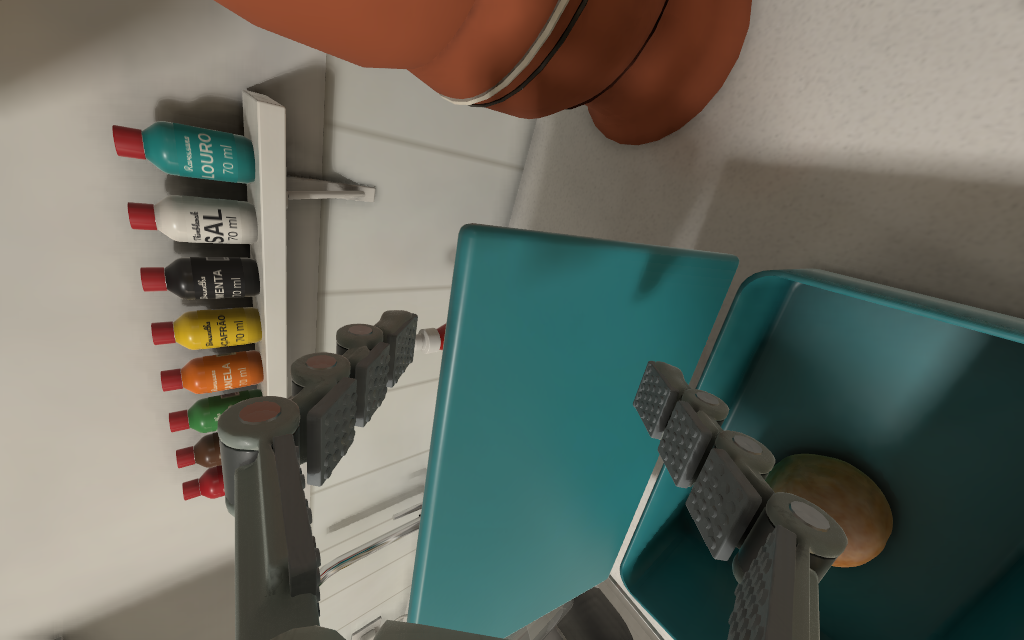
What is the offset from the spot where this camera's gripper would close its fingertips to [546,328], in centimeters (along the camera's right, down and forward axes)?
(1.0, -1.6, 3.1)

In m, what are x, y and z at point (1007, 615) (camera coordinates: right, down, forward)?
(0.315, 0.188, 0.232)

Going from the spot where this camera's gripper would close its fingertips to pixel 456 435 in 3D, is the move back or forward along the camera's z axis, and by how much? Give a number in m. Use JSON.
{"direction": "forward", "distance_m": 0.030}

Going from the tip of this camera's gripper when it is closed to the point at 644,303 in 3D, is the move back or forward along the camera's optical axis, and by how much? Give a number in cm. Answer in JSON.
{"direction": "forward", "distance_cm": 6.2}

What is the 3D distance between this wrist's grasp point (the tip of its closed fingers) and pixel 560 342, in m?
0.045

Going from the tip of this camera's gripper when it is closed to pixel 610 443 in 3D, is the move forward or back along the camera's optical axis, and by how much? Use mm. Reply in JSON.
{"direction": "forward", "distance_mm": 107}

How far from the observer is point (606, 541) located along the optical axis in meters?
0.319

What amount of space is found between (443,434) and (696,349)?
19.0cm

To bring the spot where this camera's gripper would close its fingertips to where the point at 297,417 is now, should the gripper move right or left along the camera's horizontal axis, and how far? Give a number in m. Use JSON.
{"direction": "left", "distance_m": 0.055}

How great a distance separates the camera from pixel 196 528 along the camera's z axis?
1.780 ft

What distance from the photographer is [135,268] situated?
0.354 metres

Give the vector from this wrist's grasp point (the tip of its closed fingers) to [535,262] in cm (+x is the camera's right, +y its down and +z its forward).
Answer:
(0.3, -4.5, 1.2)

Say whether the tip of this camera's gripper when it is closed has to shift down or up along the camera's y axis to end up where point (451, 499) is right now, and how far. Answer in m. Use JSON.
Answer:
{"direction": "down", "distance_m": 0.076}

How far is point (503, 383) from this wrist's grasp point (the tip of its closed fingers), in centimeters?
3.5

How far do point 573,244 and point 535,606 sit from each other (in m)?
0.301

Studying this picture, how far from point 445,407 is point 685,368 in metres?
0.185

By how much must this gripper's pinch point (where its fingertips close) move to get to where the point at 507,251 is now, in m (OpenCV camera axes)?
(-0.009, -0.048, 0.002)

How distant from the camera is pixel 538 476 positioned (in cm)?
22.7

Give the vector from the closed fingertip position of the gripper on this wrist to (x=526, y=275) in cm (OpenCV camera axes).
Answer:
(0.0, -4.0, 1.2)

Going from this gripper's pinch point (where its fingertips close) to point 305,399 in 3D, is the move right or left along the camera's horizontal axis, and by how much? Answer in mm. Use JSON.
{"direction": "left", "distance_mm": 58}
